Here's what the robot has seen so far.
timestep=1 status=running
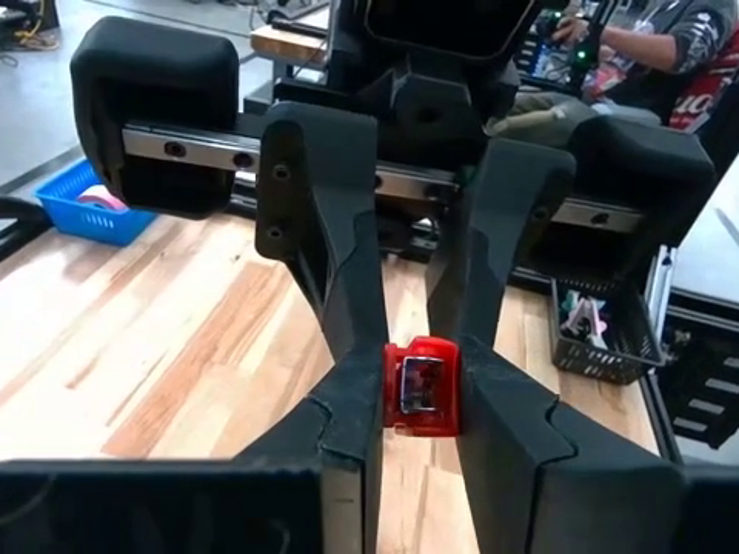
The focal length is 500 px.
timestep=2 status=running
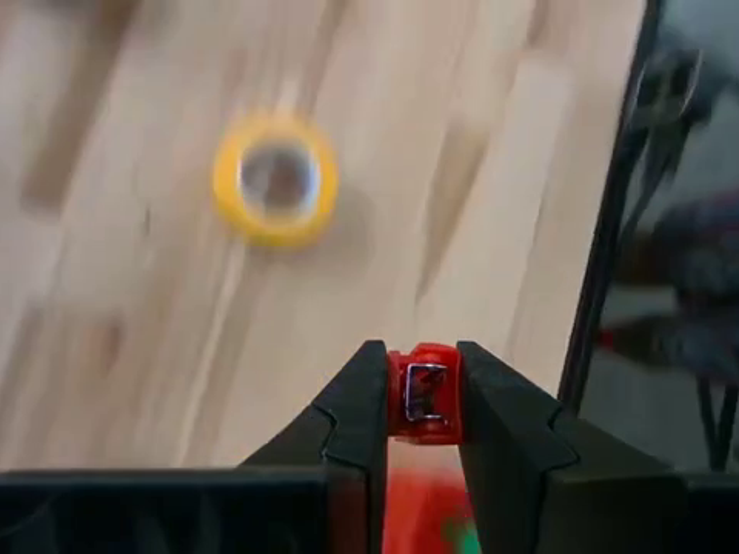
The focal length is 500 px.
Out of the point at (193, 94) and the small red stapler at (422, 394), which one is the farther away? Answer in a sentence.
Of the pair the point at (193, 94) and the small red stapler at (422, 394), the one farther out is the point at (193, 94).

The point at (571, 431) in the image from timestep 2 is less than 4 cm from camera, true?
No

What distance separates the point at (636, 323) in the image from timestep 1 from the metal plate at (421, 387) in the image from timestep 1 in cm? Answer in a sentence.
The distance of the point at (636, 323) in the image from timestep 1 from the metal plate at (421, 387) in the image from timestep 1 is about 57.7 cm.

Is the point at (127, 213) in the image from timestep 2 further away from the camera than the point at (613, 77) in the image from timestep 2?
No

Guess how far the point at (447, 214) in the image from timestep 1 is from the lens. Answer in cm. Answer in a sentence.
The estimated depth of the point at (447, 214) in the image from timestep 1 from the camera is 16.4 cm.

